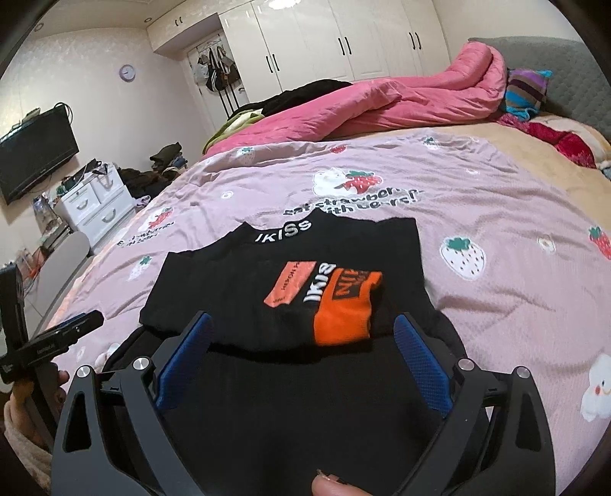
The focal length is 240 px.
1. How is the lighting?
Bright and even indoor light.
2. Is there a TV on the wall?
Yes, on the left.
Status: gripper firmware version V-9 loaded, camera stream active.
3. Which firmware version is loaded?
The gripper firmware version is V-9.
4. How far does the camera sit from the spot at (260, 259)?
327 mm
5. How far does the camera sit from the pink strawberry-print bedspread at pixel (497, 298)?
174 mm
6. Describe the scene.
A black gripper with blue pads reaches over a bed where a black cloth item with orange patches lies on a pale pink strawberry-print cover. A brighter pink quilt is bunched up farther back. White wardrobes, a small set of white drawers and a wall-mounted screen are in the background.
